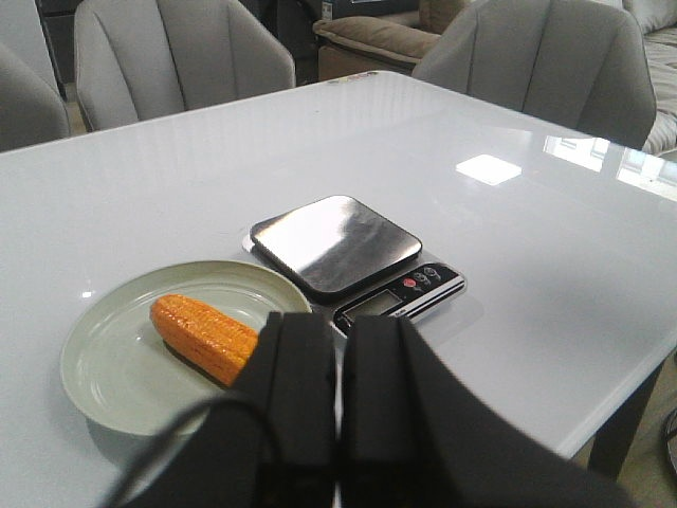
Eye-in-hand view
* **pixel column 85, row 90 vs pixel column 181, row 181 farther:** pixel column 85, row 90
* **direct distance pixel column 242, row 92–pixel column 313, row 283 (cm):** 86.3
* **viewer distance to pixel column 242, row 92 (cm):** 121.8
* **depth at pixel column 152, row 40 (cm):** 112.7
